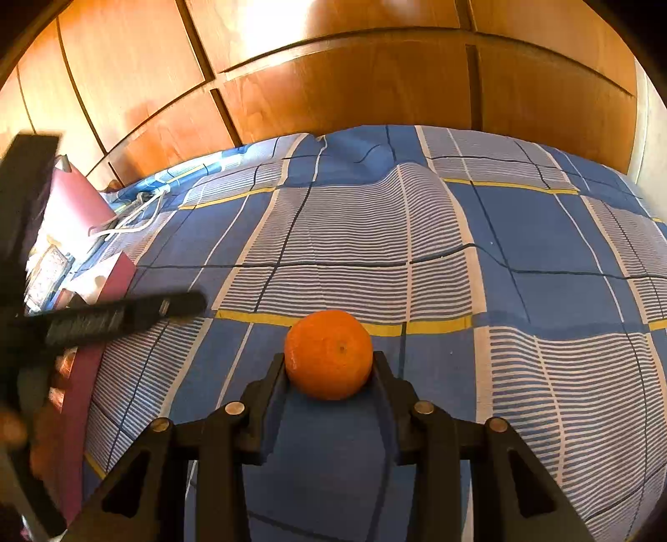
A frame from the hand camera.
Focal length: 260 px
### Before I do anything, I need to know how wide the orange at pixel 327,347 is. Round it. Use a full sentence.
The span of the orange at pixel 327,347 from edge to edge is 4 cm.

